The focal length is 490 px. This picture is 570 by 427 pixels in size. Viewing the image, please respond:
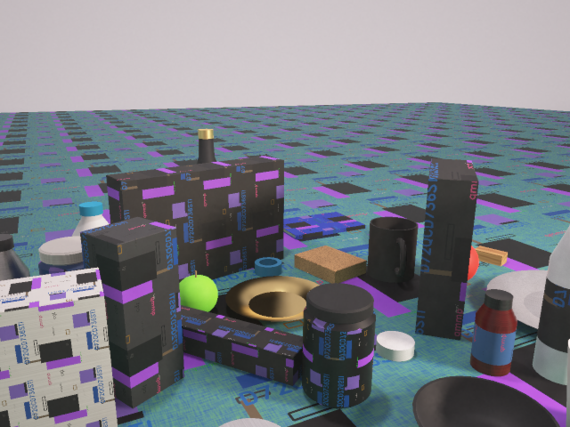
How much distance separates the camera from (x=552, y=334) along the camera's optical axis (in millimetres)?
551

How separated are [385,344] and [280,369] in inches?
5.53

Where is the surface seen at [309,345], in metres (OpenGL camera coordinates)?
(0.025, -0.136, -0.505)

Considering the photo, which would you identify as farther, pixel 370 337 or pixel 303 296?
pixel 303 296

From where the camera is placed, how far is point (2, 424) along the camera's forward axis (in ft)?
1.303

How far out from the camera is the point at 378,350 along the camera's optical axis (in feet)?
2.008

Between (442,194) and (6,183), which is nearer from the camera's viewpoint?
(442,194)

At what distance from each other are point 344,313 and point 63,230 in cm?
82.3

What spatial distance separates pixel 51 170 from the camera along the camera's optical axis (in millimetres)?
1771

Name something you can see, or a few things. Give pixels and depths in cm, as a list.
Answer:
- bottle [493,334]: 55.6 cm
- box [209,211]: 79.9 cm
- mug [392,249]: 81.0 cm

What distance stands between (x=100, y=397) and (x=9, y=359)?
82 mm

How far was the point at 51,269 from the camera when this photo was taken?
0.548 meters

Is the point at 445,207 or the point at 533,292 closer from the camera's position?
the point at 445,207

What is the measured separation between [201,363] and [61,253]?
20.6 cm

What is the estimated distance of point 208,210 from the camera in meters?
0.797

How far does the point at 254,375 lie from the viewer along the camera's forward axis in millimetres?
567

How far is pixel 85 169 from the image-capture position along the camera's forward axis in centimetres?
179.1

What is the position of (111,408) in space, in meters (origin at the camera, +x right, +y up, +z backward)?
(-0.153, -0.173, -0.433)
